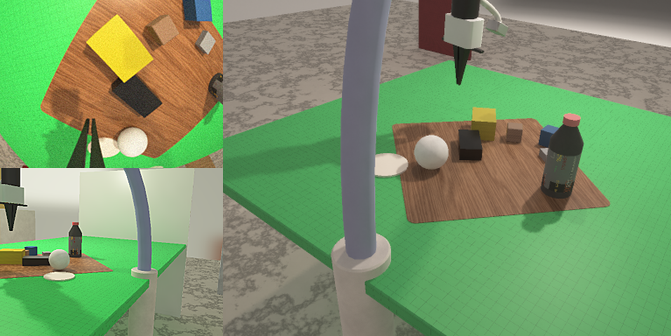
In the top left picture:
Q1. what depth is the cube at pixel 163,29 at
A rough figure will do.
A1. 7 inches

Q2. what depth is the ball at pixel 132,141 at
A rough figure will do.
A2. 10 inches

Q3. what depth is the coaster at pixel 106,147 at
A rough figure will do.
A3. 14 inches

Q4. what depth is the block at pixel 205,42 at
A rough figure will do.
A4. 8 inches

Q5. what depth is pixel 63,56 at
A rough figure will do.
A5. 9 inches

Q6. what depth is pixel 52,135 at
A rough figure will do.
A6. 13 inches

